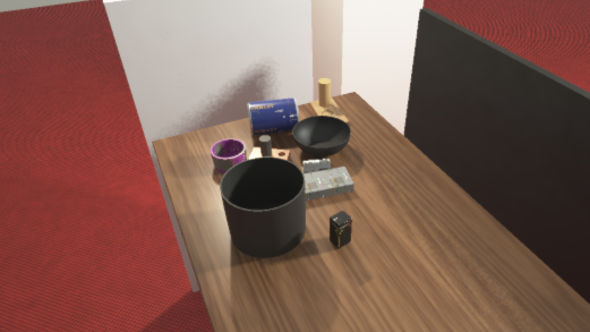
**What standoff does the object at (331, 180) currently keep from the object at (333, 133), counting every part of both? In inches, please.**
1.5

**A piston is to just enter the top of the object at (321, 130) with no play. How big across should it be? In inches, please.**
4.8

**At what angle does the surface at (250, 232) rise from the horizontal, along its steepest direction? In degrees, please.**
89

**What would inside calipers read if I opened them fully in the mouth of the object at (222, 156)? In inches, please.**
2.5

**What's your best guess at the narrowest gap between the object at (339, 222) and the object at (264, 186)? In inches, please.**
1.8

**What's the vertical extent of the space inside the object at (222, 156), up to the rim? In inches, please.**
1.3

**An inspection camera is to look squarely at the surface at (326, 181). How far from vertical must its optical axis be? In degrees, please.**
0

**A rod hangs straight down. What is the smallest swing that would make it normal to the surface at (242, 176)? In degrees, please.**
89

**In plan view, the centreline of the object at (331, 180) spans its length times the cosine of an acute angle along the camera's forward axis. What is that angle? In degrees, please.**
78

